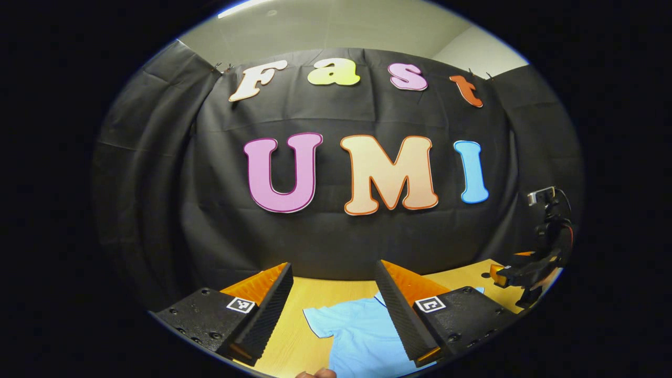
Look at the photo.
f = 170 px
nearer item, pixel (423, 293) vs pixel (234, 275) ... pixel (423, 293)
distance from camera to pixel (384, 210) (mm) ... 533
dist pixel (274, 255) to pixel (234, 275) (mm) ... 266
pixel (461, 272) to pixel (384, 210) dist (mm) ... 468
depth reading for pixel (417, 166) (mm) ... 524
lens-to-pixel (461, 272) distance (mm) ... 458
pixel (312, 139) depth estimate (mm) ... 543
